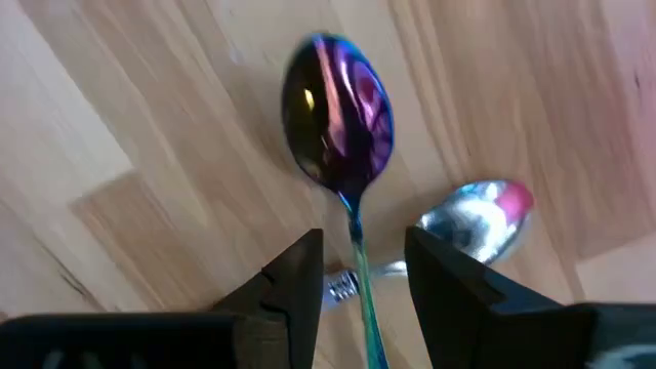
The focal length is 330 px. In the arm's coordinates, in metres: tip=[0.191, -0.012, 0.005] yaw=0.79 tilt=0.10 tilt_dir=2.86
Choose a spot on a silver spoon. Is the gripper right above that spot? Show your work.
Silver spoon: at (477, 226)
Where the gripper would land: (364, 228)
Gap right in the image ≈ 0.041 m
Gap up in the image ≈ 0.000 m
Image right, in the arm's axes = (cos(yaw), sin(yaw)) = (cos(0.79), sin(0.79)) = (0.704, 0.710)
Image up, in the arm's axes = (-sin(yaw), cos(yaw)) = (-0.710, 0.704)
Move = gap right × image right + gap up × image up = 0.041 × (0.704, 0.710) + 0.000 × (-0.710, 0.704) = (0.029, 0.029) m
New position = tip + move = (0.191, -0.012) + (0.029, 0.029) = (0.220, 0.017) m
Distance to move = √(0.029² + 0.029²) = 0.041 m
Lined up (within 0.02 m)? 0.041 ≥ 0.02, so no
